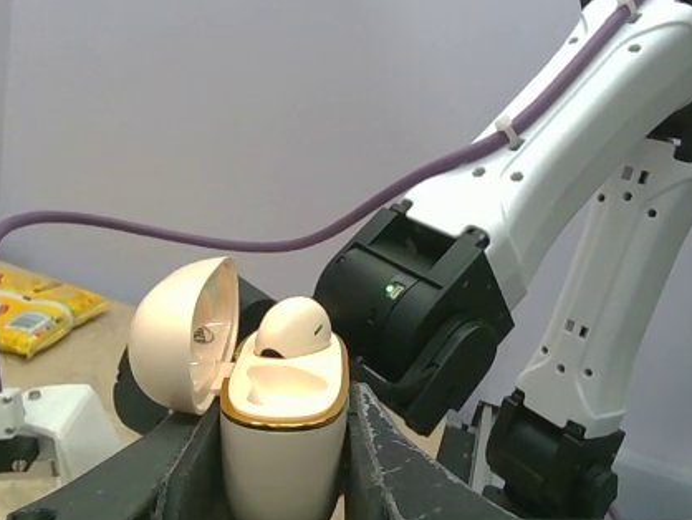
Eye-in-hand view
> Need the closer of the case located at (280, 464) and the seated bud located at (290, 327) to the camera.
The case
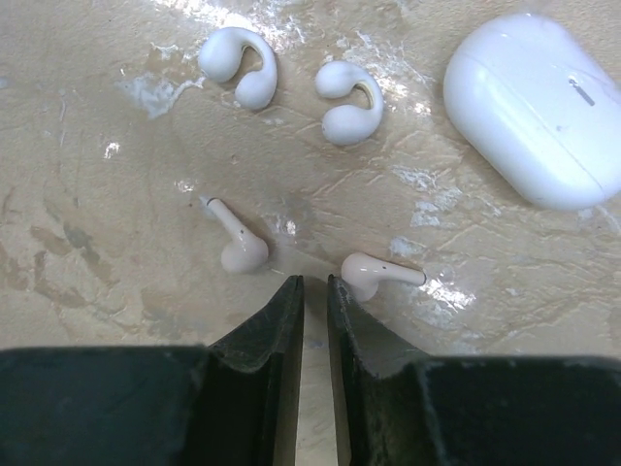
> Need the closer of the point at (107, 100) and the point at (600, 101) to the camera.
The point at (600, 101)
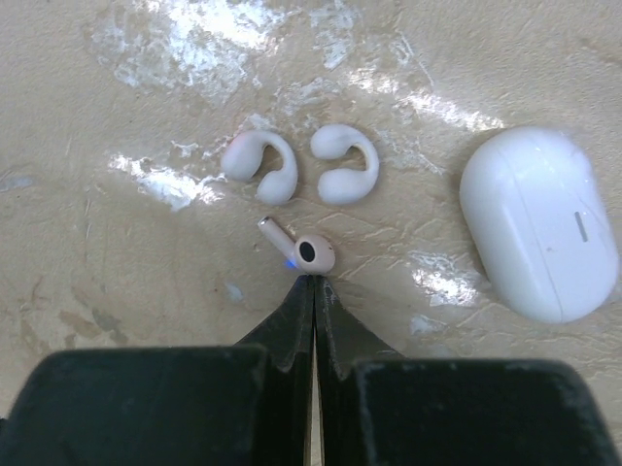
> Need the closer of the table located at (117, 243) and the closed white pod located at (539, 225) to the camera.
The closed white pod
